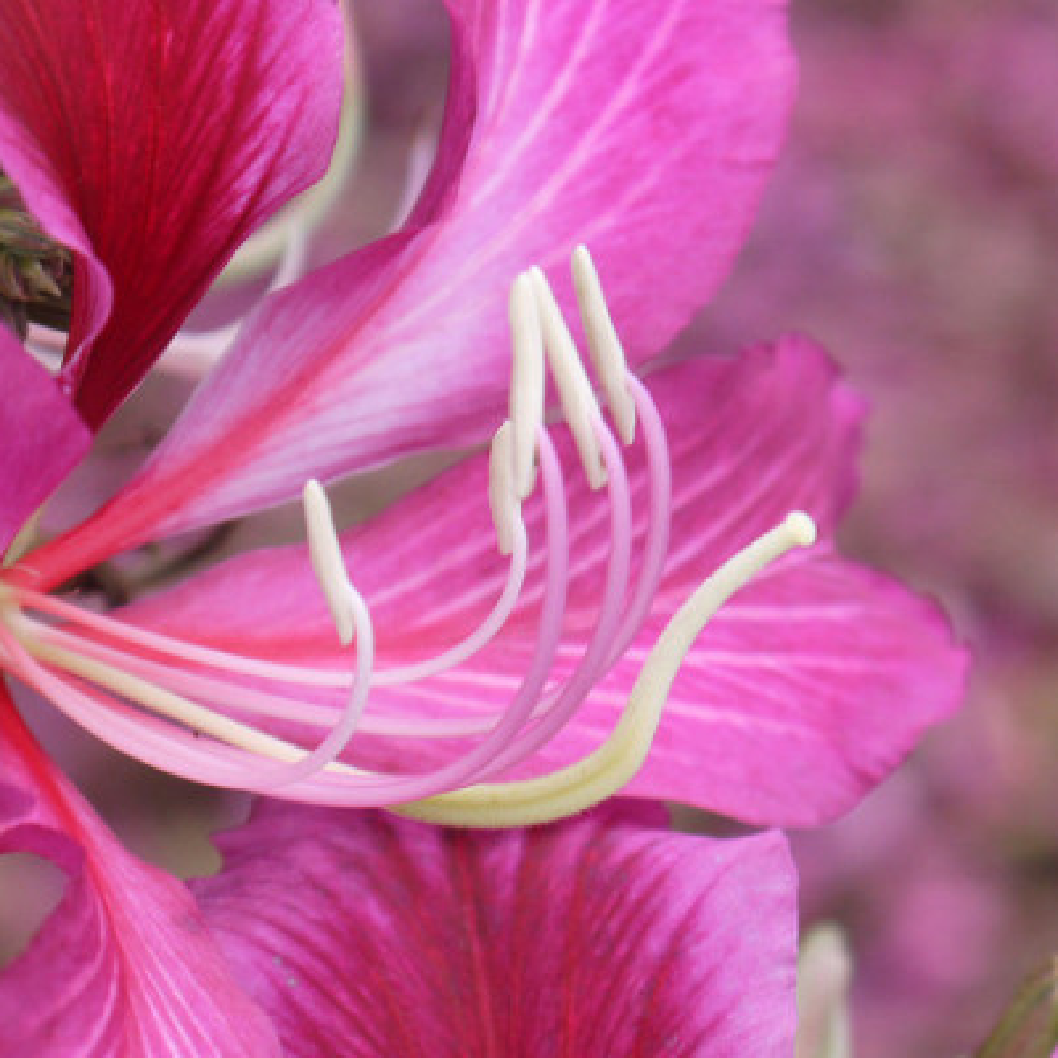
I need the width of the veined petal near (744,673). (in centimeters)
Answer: 2.7 centimeters
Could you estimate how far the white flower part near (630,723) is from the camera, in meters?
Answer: 0.187 meters
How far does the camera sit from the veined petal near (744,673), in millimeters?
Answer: 209 millimeters
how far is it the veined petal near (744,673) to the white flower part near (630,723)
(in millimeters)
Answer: 24 millimeters
